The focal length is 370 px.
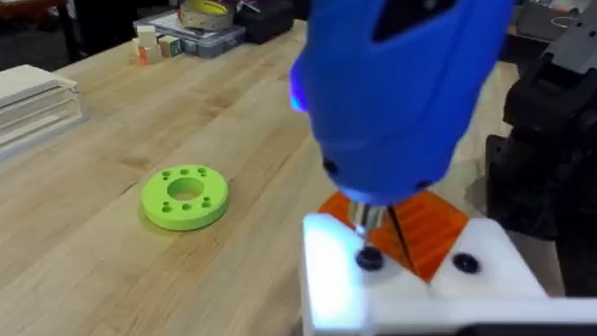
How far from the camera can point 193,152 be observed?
18.56 inches

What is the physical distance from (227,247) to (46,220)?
7.18 inches

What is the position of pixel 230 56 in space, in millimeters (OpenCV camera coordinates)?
(-136, -223, 737)

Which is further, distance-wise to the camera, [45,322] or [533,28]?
[533,28]

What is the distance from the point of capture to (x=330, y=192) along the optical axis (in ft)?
1.426

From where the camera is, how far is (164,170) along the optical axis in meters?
0.404

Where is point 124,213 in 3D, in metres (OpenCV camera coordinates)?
(-0.179, 0.047, 0.377)

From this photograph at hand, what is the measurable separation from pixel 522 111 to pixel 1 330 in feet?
1.642

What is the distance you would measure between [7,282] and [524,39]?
6.677ft

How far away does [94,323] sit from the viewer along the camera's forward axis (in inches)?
11.17

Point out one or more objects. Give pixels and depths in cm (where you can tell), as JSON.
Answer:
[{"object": "white holder", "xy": [343, 277]}, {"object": "dark screw", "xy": [370, 257]}, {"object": "round green disc", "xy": [186, 194], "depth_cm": 40.2}]

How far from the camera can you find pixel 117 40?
2.320m

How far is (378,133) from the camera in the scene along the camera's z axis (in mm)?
82

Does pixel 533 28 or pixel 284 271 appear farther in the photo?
pixel 533 28

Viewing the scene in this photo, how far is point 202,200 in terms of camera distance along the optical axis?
0.376 metres

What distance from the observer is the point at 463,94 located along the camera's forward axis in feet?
0.261

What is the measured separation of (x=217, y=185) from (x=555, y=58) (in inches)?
14.43

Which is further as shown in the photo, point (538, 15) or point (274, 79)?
point (538, 15)
